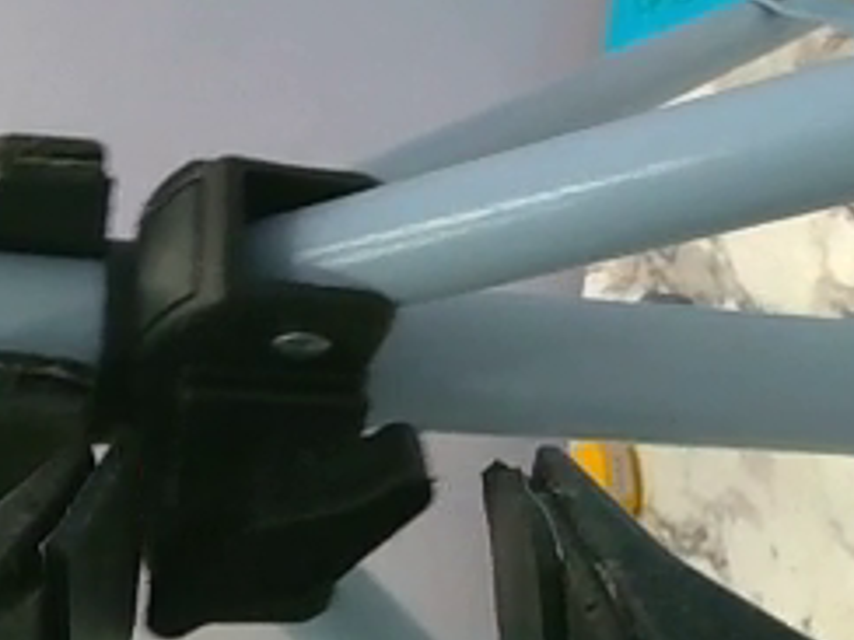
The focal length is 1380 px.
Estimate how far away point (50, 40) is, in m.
0.70
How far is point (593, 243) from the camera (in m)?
0.14
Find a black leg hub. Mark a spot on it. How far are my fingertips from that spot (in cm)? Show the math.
Where the fingertips would meet: pixel (324, 480), depth ~ 14.9 cm
Black leg hub: pixel (246, 382), depth ~ 15.0 cm
Ahead = object depth - fingertip depth = 15.0 - 14.9 = 0.1 cm
Right of the fingertips ~ -0.9 cm
Down from the fingertips ~ -1.0 cm
Total distance = sqrt(ahead**2 + right**2 + down**2) = sqrt(0.1**2 + (-0.9)**2 + (-1.0)**2) = 1.3 cm
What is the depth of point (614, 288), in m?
0.67
